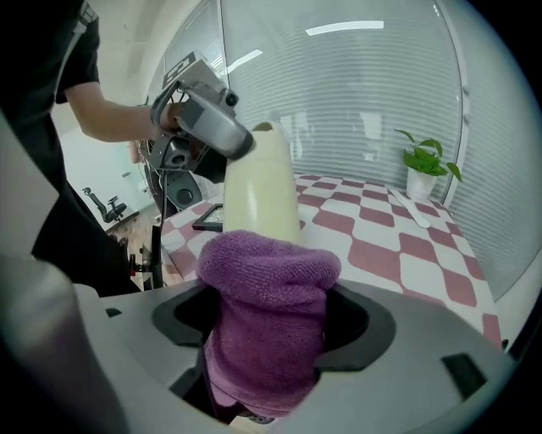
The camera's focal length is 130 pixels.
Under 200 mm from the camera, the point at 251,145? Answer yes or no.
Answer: yes
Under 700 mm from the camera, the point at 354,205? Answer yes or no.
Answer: yes
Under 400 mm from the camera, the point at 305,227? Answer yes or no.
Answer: yes
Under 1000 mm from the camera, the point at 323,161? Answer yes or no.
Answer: yes
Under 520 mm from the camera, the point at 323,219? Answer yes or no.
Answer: yes
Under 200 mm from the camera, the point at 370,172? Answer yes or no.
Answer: no
